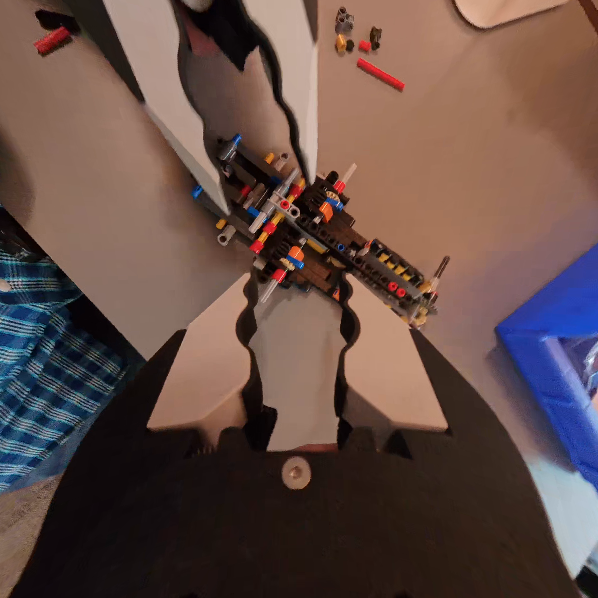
What's the camera-distance offset of pixel x=121, y=130 beyond pixel x=435, y=489? Use cm. Leave out the unit.

13.3

Could you check which is nearer to the camera, pixel x=521, y=144 or pixel x=216, y=450?

pixel x=216, y=450

Of pixel x=475, y=164 and pixel x=307, y=263, which has the smaller depth?

pixel x=307, y=263

What's the distance to pixel x=444, y=319 from the camera position? Use cm. Leave out the unit.

23.2

How far do you reckon pixel x=521, y=144 is from pixel x=435, y=489? Use cm. Leave out the unit.

35.2

